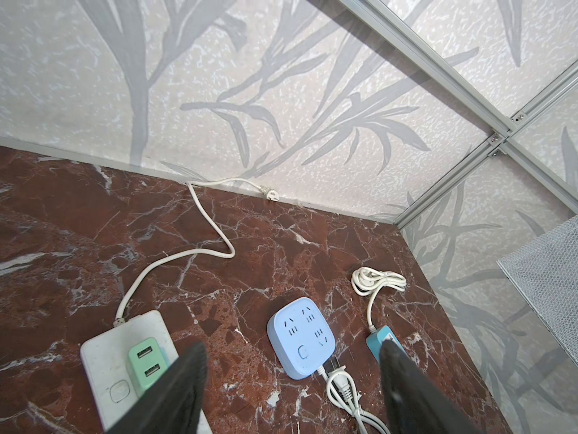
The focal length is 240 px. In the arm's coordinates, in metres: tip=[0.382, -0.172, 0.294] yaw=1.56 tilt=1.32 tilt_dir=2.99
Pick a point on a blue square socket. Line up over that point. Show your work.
Blue square socket: at (300, 338)
Spot straight below the gripper: below the picture
Error right in the picture ≈ 0.154 m
Error up in the picture ≈ 0.124 m
Picture right, in the arm's axes = (cos(yaw), sin(yaw)) = (cos(1.56), sin(1.56)) = (0.011, 1.000)
Picture up, in the arm's axes = (-sin(yaw), cos(yaw)) = (-1.000, 0.011)
Move = error right · picture right + error up · picture up = 0.154 · (0.011, 1.000) + 0.124 · (-1.000, 0.011) = (-0.122, 0.155) m
New position = tip + move = (0.382, -0.172) + (-0.122, 0.155) = (0.260, -0.017) m
Length of the move = √((-0.122)² + 0.155²) = 0.197 m
Lined up to begin with (within 0.02 m)? 0.197 ≥ 0.02, so no
